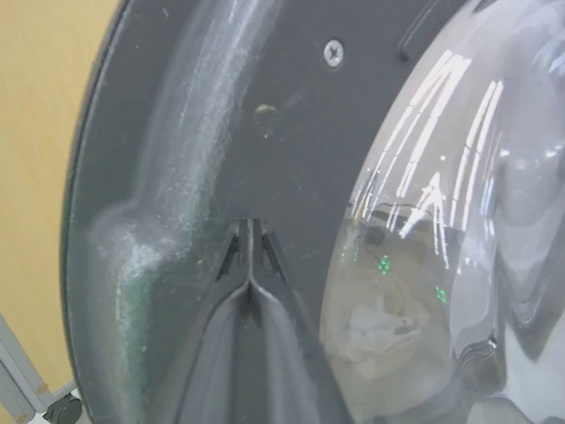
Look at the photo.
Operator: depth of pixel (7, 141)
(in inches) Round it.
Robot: 16 in
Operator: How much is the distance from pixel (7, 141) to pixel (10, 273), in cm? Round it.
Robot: 20 cm
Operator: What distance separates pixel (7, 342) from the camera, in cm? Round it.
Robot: 50 cm
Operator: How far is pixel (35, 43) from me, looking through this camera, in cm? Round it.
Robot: 41 cm
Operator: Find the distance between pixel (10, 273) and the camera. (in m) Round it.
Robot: 0.47 m
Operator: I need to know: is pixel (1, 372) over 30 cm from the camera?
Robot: Yep
